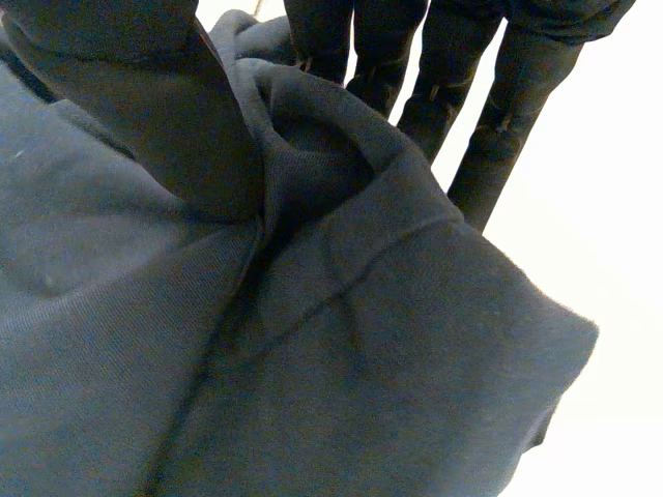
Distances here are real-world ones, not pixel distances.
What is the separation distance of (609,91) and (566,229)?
18.4 centimetres

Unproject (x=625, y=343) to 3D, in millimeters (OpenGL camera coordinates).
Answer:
(387, -128, -526)

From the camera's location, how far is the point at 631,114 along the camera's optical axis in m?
0.510

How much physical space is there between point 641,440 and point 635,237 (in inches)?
10.29

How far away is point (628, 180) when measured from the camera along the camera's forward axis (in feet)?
1.694

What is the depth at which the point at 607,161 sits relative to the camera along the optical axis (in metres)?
0.528

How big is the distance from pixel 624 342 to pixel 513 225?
20.6cm

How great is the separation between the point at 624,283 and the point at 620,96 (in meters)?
0.239

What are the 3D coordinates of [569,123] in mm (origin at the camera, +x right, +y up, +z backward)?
(328, 165, -550)

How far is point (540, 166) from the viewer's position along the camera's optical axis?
57.3 cm

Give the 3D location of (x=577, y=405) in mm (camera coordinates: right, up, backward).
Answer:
(347, -223, -561)

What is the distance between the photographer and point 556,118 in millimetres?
557

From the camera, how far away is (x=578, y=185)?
547 millimetres

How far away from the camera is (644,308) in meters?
0.512

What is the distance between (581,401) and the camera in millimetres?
557

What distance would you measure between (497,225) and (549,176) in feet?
0.317

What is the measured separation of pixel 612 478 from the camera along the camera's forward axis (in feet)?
1.628

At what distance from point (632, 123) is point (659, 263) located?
7.04 inches
